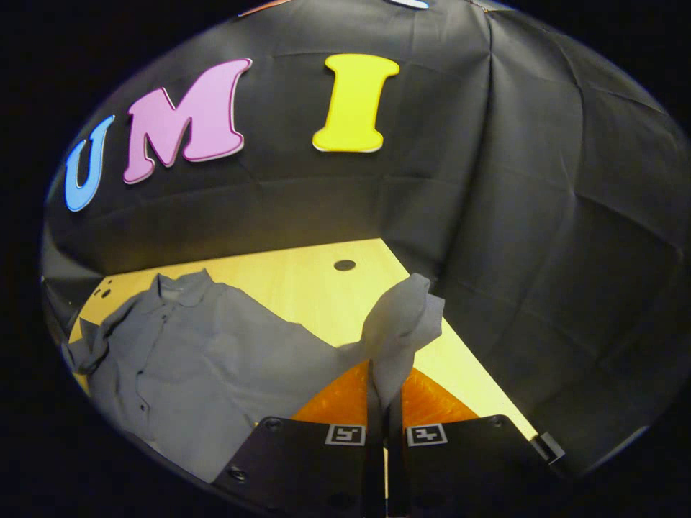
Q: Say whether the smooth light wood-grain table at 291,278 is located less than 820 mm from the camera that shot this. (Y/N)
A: Y
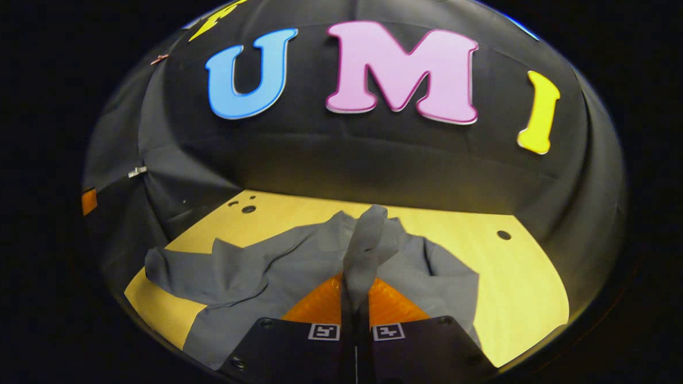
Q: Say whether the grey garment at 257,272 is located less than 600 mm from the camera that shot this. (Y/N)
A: Y
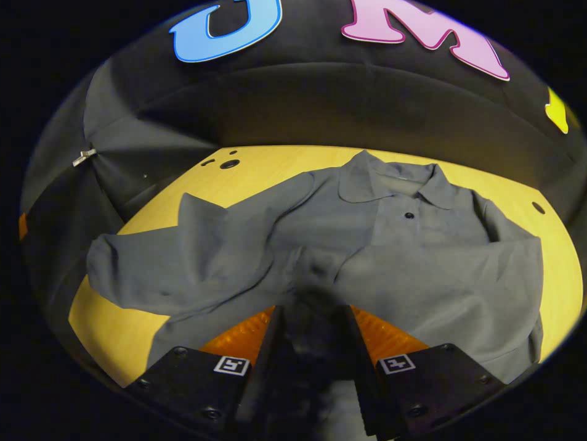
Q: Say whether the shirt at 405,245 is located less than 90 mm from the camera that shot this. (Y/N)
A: N
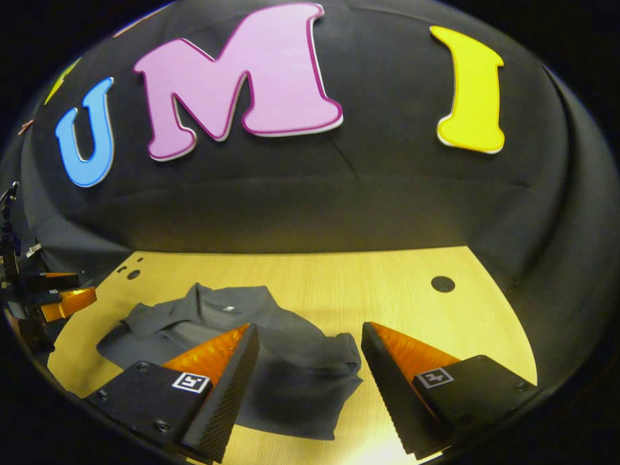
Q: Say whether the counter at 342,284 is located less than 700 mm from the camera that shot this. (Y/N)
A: Y
